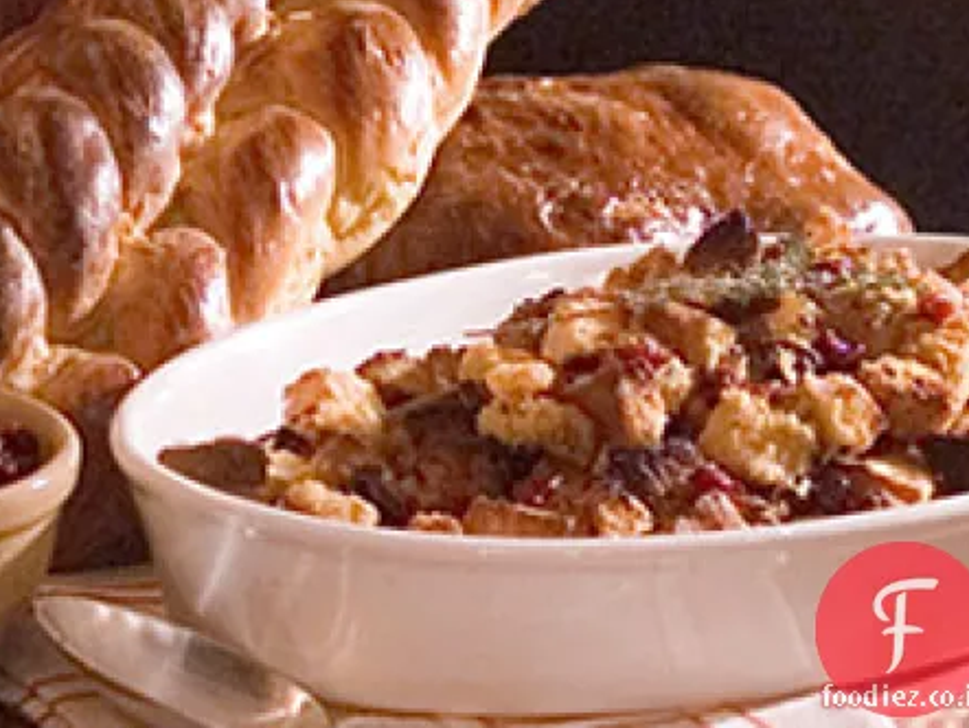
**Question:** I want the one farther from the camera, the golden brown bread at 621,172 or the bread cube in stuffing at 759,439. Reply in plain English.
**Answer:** Probably the golden brown bread.

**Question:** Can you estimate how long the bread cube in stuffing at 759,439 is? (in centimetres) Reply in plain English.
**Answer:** Best guess, 3.1 centimetres.

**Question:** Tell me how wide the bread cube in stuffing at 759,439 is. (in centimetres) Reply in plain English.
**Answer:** Maybe 2.1 centimetres.

